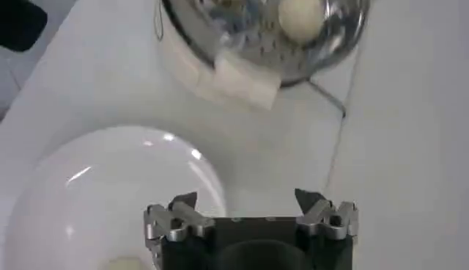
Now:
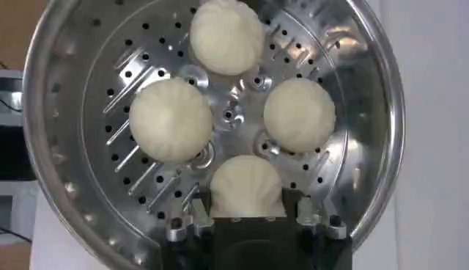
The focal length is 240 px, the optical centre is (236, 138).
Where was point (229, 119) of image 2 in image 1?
out of view
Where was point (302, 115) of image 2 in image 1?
[308, 0]
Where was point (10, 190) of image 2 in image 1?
out of view
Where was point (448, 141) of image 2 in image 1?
[382, 130]
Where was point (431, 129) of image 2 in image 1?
[373, 115]
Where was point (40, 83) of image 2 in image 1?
out of view
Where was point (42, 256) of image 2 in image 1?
[55, 55]
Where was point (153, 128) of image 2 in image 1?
out of view
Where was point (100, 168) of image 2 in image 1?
out of view
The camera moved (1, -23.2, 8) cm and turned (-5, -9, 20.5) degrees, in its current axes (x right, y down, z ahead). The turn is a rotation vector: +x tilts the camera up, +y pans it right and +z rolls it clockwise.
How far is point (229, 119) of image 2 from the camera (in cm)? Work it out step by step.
Match in image 1: out of view, so can't triangulate
Depth ~ 25.2 cm
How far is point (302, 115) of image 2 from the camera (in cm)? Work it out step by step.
Match in image 1: (308, 0)
Lens distortion: small
Without the rotation = (308, 0) rotated by (5, 9, -20.5) degrees = (292, -62)
Shift in y = -62 - 115 = -177 px
Pixels from centre = -62 - 138 = -200 px
Depth = (focal length * move down - pixels from centre * move ahead) / shift = (240 * (-23.2) - (-200) * 8) / (-177) = (-5568 - (-1600)) / (-177) = -3968 / (-177) = 22.4 cm
